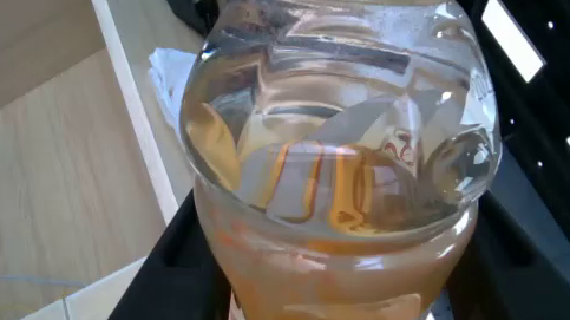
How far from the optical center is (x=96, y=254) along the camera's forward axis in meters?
0.925

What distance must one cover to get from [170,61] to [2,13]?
668mm

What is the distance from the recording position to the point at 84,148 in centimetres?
102.4

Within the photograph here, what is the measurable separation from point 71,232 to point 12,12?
514mm

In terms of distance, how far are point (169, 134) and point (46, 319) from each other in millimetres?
218

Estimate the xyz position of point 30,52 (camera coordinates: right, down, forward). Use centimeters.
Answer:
(-63.0, -26.6, 100.3)

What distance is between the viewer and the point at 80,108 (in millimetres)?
1063

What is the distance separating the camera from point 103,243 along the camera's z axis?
0.929m

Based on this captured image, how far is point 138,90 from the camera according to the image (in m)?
0.435

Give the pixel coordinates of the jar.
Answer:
(338, 178)

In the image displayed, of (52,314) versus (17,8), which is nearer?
(52,314)

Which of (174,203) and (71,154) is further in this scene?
(71,154)

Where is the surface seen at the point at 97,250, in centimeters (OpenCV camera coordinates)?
(-43.6, 21.2, 92.7)

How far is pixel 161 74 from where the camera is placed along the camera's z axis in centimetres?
44.3

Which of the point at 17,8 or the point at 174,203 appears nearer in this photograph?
the point at 174,203

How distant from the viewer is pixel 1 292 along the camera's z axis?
3.176 ft

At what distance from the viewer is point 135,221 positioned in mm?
924

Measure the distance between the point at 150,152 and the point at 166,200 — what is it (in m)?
0.056
